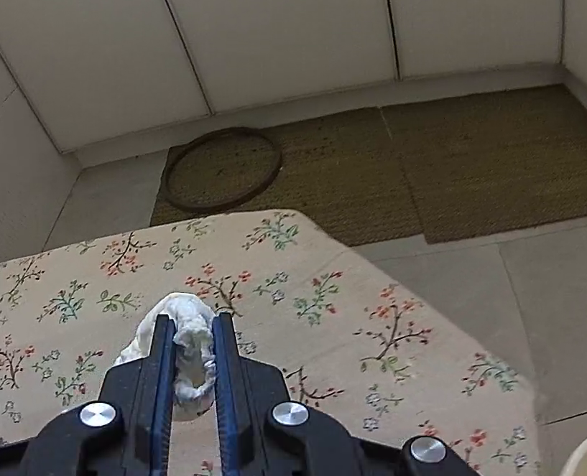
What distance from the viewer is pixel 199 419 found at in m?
0.282

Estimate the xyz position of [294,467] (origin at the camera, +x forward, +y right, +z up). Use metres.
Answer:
(0.072, 0.002, -0.041)

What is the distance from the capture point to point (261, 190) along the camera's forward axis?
0.836 m

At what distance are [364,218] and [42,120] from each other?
74.4 cm

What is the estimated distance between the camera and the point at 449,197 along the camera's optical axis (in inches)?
28.93

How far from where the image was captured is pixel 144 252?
0.390 m

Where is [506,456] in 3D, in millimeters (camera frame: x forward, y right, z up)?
(230, 140, -133)

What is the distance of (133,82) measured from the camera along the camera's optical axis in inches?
32.71

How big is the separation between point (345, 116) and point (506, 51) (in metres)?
0.395

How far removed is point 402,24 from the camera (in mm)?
765

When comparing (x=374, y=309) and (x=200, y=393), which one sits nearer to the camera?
(x=200, y=393)

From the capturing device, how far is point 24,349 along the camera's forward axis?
0.332 metres

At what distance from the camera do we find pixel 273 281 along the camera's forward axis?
1.149 ft

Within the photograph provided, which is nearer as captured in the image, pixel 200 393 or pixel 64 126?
pixel 200 393

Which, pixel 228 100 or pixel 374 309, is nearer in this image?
pixel 374 309

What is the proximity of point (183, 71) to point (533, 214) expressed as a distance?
2.322ft

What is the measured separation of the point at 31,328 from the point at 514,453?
0.400 m
